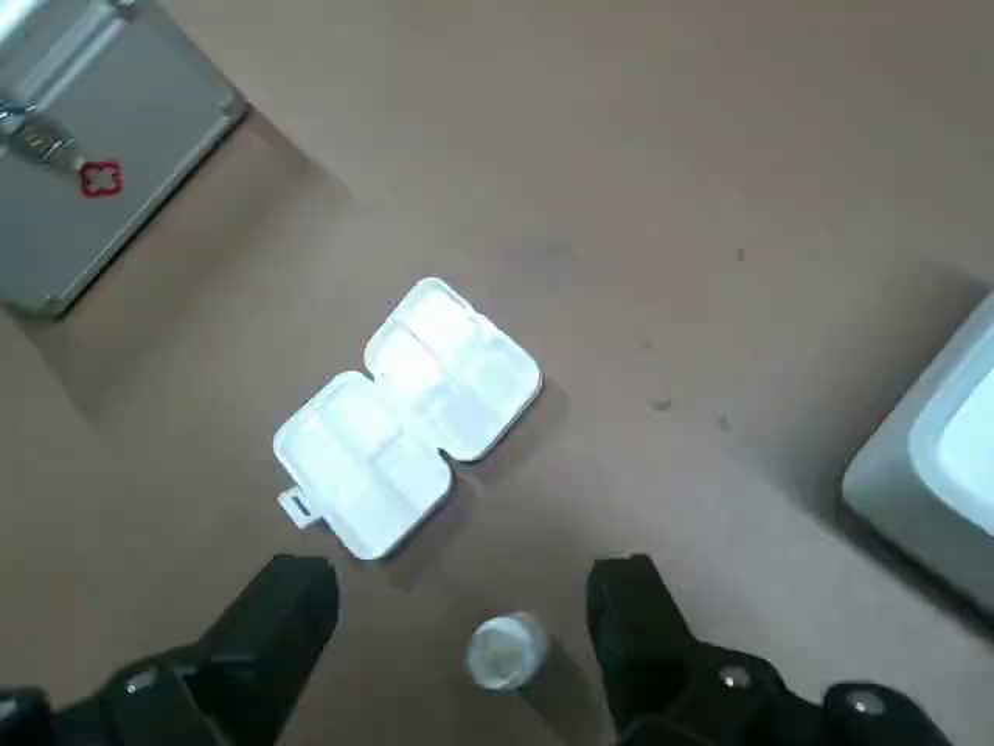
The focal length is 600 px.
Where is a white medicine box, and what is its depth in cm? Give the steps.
Position in the image: (451, 381)
Opposite edges: (301, 526), (493, 325)
Apparent size = √((493 - 301)² + (526 - 325)²) = 278 px
Physical size ≈ 16.3 cm
Distance from the camera = focal length × physical size / apparent size = 600 × 16.3 / 278 = 35.2 cm
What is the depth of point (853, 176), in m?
0.351
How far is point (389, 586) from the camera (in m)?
0.359
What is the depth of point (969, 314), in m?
0.314
